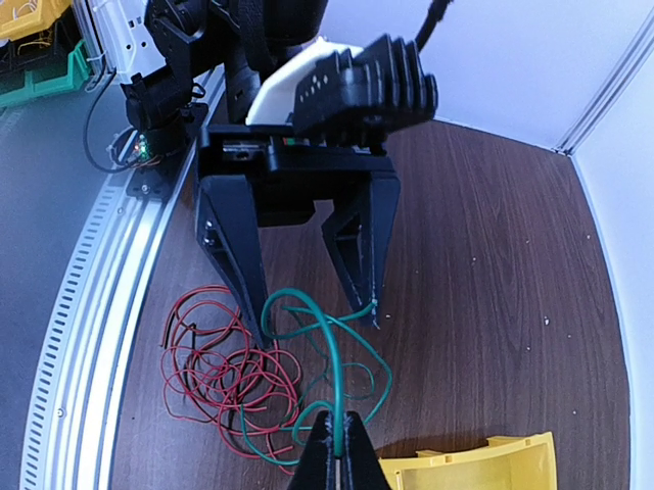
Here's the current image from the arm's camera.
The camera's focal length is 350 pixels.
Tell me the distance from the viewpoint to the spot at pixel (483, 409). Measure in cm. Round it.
It's 35 cm away.
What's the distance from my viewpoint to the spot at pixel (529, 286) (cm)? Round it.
Roughly 44 cm.
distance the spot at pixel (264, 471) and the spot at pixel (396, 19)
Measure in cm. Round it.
Around 63 cm, point to point.
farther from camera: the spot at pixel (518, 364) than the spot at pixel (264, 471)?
yep
